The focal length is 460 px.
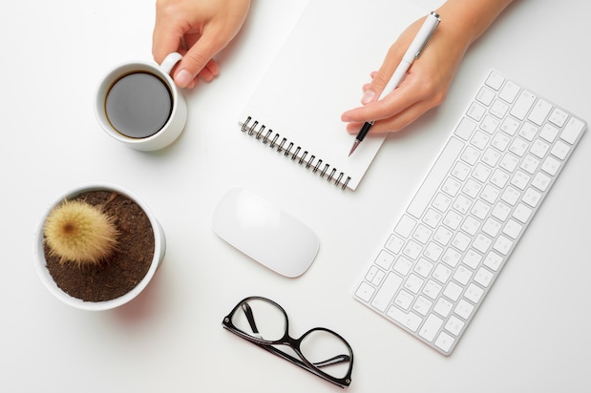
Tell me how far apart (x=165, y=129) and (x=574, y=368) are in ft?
2.25

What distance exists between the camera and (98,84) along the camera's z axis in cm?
60

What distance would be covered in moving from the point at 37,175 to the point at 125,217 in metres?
0.24

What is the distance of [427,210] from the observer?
0.67 meters

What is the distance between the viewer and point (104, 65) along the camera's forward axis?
706 mm

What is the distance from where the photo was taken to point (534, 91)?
2.29ft

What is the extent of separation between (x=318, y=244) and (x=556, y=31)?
49 cm

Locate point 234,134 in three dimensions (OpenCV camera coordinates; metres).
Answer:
(-0.09, -0.09, 0.69)

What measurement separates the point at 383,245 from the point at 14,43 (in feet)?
2.09

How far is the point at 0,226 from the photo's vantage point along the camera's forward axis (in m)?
0.69

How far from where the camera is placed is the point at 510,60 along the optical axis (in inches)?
27.8

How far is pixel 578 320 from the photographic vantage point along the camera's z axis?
0.69 m

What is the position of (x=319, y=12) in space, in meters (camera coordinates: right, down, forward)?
(0.04, -0.27, 0.69)

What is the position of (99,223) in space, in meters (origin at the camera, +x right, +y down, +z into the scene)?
(-0.21, 0.03, 0.49)

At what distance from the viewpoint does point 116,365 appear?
666mm

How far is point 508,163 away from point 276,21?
408 mm

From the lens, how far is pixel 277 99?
0.68 metres

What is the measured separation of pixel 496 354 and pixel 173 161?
0.55 metres
